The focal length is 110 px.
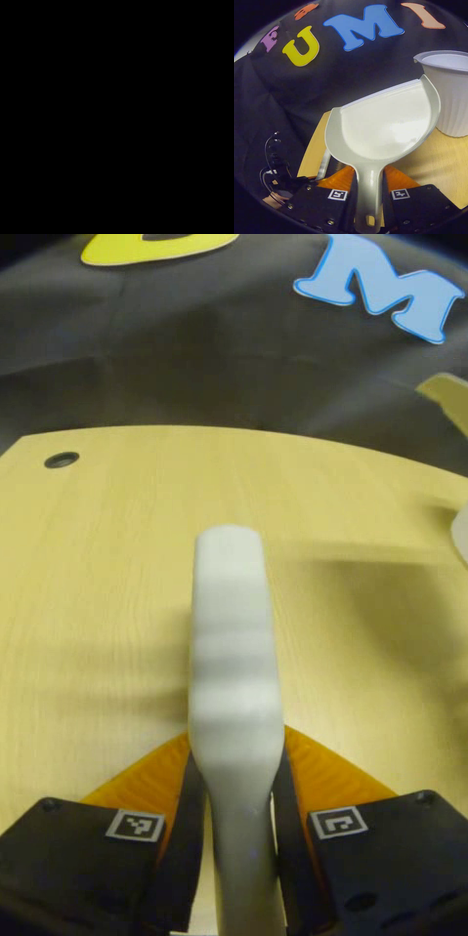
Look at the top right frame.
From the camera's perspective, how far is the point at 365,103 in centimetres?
18.9

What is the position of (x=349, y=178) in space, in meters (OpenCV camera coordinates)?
(-0.005, 0.077, 0.097)

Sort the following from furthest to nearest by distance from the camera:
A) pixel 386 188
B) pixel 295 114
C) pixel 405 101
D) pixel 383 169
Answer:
pixel 295 114 → pixel 405 101 → pixel 383 169 → pixel 386 188

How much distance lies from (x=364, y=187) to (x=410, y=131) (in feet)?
0.365

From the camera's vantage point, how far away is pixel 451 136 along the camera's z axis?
0.665ft

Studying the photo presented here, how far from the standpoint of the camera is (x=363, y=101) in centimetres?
19.2

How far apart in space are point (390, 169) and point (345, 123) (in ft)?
0.402

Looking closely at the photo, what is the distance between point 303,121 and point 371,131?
0.776 metres

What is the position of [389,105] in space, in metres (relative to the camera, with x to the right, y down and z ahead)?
(0.064, -0.023, 0.168)

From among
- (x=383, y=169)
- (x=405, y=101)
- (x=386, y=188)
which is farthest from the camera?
(x=405, y=101)

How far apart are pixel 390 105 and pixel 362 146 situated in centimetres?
9.3

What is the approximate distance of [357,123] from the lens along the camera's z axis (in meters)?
0.184

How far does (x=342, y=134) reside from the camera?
186mm

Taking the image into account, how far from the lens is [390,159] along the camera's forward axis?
125 millimetres

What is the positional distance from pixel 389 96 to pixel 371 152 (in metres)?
0.112

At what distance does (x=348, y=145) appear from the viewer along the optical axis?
17.3 cm

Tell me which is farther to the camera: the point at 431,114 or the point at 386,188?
the point at 431,114

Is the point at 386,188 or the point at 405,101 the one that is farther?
the point at 405,101

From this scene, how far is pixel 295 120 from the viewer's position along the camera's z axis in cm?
79.8

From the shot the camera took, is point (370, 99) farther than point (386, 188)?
Yes

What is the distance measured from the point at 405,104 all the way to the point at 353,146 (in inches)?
4.70

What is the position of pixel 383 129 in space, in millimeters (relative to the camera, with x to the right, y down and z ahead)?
(51, 23, 160)

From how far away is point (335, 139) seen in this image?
17.5 centimetres
